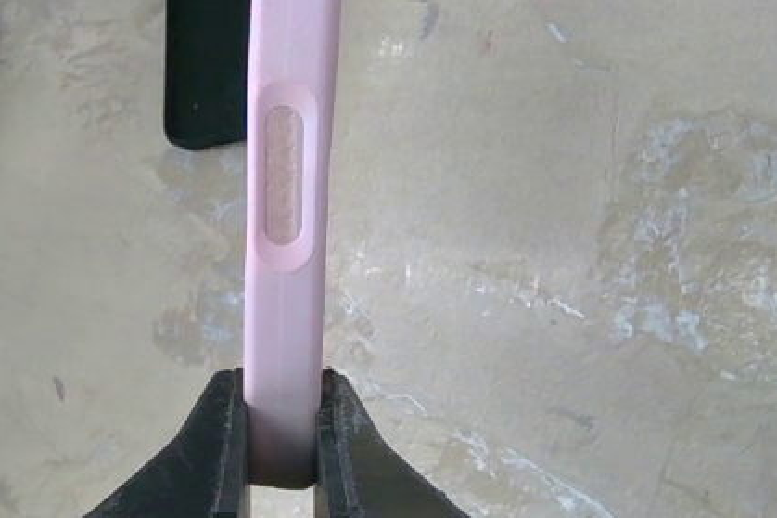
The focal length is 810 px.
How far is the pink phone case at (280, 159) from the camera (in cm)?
11.4
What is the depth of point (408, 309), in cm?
31.5
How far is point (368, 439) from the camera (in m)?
0.110
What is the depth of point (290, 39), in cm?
11.1
